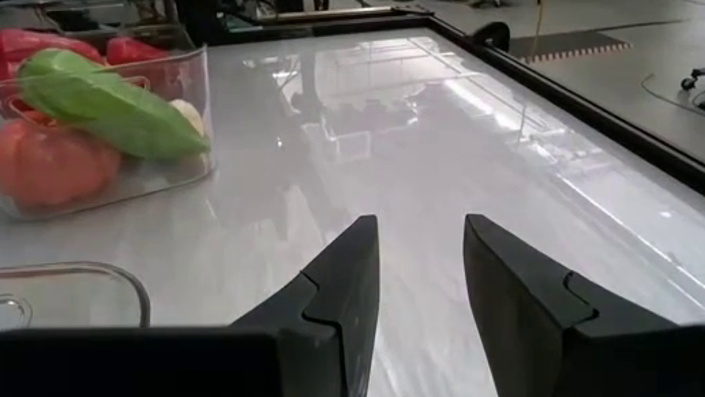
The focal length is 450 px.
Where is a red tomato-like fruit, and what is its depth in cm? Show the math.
Position in the image: (53, 165)
Opposite edges: (31, 205), (66, 127)
Span in the image = √((66 − 31)² + (205 − 127)²) = 85 px
Real span ≈ 6.3 cm
Distance from the camera = focal length × real span ÷ span in the image = 450 × 6.3 ÷ 85 = 33.4 cm
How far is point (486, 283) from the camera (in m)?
0.087
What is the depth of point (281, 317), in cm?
6.1
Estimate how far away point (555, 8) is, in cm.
502.4
